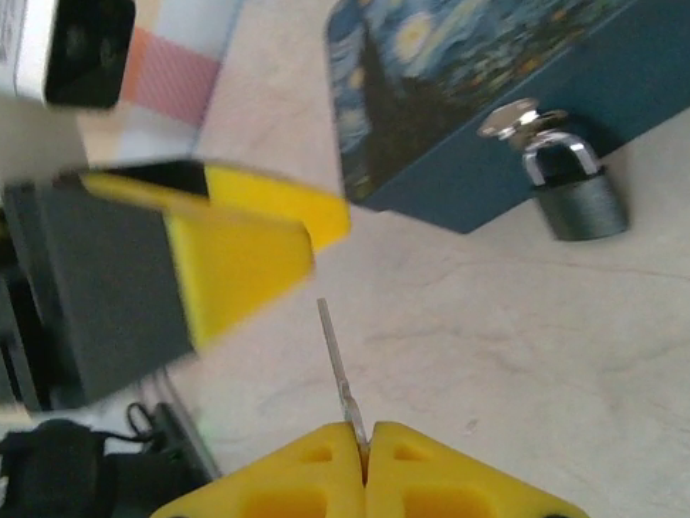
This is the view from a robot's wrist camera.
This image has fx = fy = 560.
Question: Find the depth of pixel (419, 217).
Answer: 10.7 inches.

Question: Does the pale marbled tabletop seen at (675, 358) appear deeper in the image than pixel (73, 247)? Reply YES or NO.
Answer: YES.

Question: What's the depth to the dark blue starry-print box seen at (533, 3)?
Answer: 7.5 inches.

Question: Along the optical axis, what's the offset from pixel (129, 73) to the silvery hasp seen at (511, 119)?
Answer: -18.3 inches.

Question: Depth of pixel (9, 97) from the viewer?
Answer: 6.9 inches.

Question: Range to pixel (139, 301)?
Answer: 5.4 inches.

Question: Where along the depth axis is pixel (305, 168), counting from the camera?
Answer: 17.6 inches.

